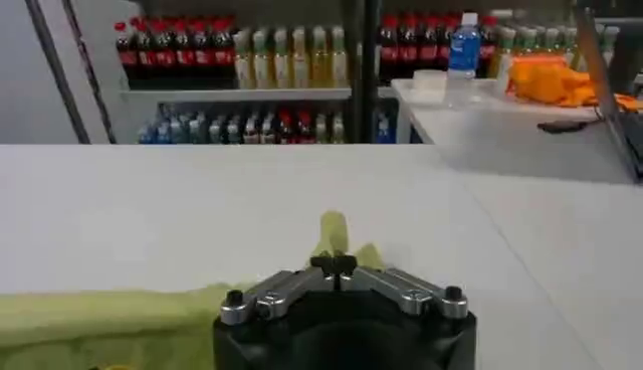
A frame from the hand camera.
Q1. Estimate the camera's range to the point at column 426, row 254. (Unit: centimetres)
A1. The depth is 34 centimetres.

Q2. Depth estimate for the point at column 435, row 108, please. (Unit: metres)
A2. 0.81 metres.

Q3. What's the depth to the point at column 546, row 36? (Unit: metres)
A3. Estimated at 1.21 metres.

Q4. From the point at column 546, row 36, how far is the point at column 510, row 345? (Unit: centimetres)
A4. Just about 135 centimetres.

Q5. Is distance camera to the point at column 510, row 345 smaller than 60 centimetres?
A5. yes

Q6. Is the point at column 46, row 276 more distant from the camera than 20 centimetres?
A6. yes

